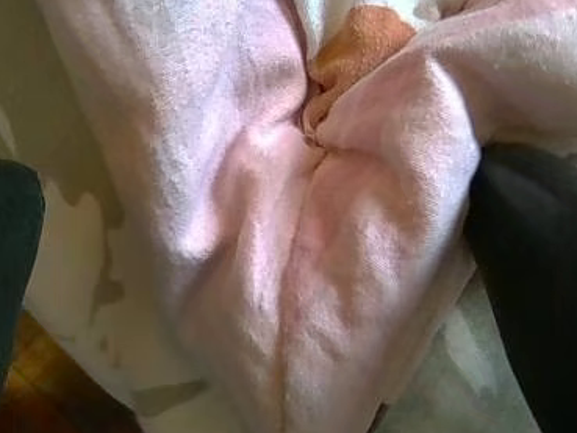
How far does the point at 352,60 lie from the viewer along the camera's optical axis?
0.10m

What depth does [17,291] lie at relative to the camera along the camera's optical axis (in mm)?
90

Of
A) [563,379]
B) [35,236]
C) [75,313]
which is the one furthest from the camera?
[75,313]

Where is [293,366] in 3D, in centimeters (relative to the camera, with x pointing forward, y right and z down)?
(8.9, 0.1, 2.1)

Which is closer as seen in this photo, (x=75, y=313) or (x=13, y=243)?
(x=13, y=243)

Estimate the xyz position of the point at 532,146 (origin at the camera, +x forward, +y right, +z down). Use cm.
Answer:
(9.2, 3.5, -1.0)

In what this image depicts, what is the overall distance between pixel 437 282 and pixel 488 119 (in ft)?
0.08

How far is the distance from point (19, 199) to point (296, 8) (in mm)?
53

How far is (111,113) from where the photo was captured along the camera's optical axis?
89mm

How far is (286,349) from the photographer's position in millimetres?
89

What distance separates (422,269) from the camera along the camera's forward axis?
9.0 centimetres

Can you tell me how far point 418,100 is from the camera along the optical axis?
8.4 centimetres

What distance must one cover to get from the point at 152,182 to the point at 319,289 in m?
0.03

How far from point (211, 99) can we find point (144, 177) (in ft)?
0.05

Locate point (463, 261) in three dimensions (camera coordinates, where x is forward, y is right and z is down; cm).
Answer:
(9.4, 2.6, 0.7)

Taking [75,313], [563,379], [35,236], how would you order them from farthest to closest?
1. [75,313]
2. [35,236]
3. [563,379]

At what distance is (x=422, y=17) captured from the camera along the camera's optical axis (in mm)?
104

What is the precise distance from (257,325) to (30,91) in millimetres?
68

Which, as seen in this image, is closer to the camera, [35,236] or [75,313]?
[35,236]

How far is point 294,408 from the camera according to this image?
0.291 ft

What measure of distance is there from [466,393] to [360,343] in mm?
28

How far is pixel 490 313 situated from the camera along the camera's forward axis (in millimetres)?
107
